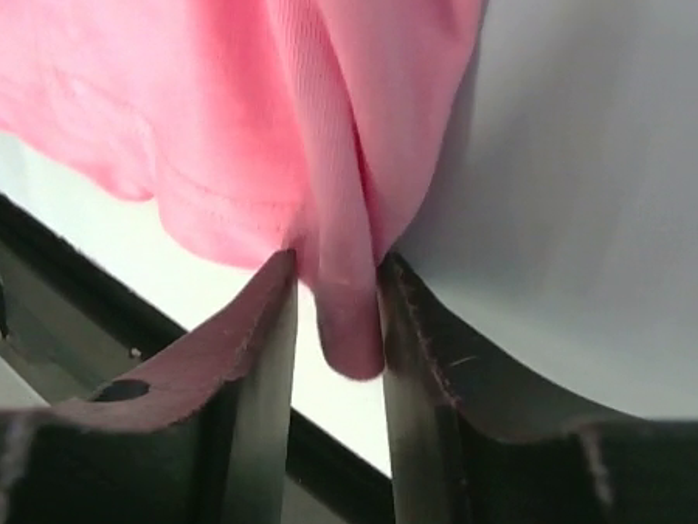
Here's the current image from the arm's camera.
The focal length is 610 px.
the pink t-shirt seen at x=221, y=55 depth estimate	5.8 inches.
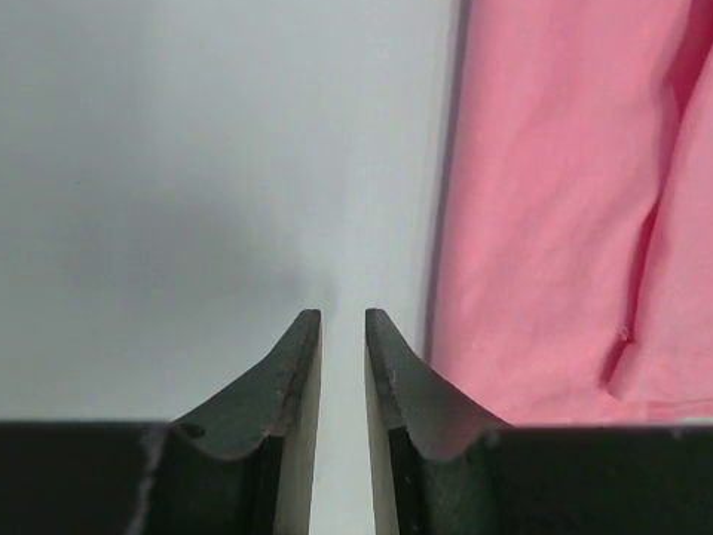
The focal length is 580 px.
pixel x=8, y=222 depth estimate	5.2 inches.
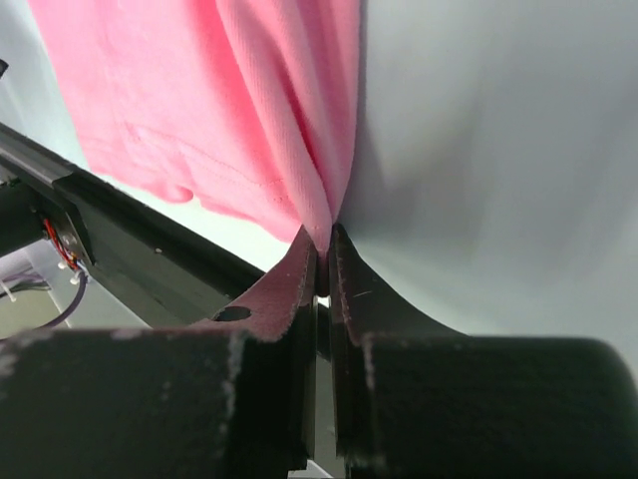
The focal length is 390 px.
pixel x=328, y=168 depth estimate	5.6 inches.
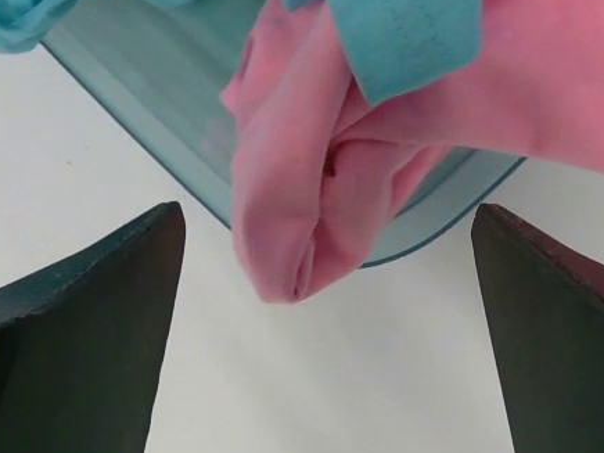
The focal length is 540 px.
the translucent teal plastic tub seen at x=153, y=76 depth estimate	10.6 inches.
